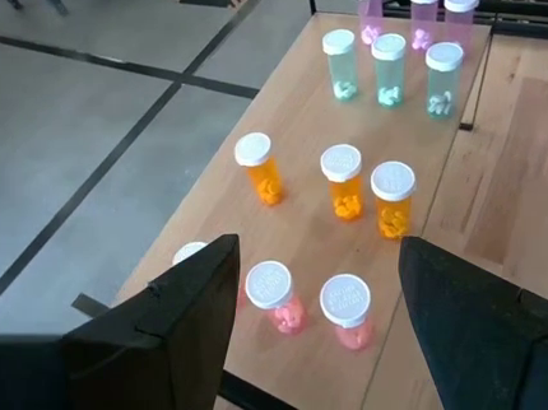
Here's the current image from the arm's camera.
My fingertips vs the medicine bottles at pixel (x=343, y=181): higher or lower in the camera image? Lower
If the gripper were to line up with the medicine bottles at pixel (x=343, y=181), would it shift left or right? Right
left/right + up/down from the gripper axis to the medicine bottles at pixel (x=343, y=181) Right by 1.0 in and down by 1.5 in
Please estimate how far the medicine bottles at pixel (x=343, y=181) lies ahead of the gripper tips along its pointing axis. 6.5 in
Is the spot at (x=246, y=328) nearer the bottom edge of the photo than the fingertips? Yes
